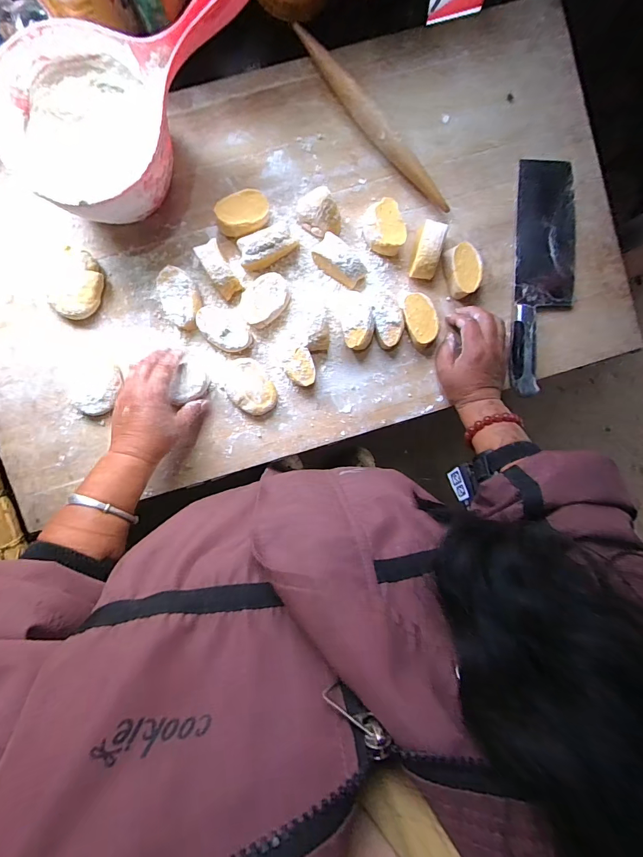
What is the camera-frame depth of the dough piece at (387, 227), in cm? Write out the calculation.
Opposite edges: (385, 197), (385, 257)
Physical span across the view ≈ 6.9 cm
Span in the image = 257 − 197 = 60 px
Focal length ≈ 390 px
Depth = focal length × physical span ÷ span in the image = 390 × 6.9 ÷ 60 = 44.9 cm
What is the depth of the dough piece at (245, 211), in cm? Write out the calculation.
Opposite edges: (216, 223), (268, 202)
Physical span across the view ≈ 6.3 cm
Span in the image = √((268 − 216)² + (223 − 202)²) = 56 px
Depth = focal length × physical span ÷ span in the image = 390 × 6.3 ÷ 56 = 43.9 cm
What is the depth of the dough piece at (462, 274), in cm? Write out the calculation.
Opposite edges: (462, 242), (462, 300)
Physical span across the view ≈ 6.8 cm
Span in the image = 300 − 242 = 58 px
Depth = focal length × physical span ÷ span in the image = 390 × 6.8 ÷ 58 = 45.7 cm
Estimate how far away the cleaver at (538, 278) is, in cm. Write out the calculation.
Opposite edges: (547, 160), (535, 395)
Physical span across the view ≈ 28.3 cm
Span in the image = √((547 − 535)² + (395 − 160)²) = 235 px
Depth = focal length × physical span ÷ span in the image = 390 × 28.3 ÷ 235 = 47.0 cm
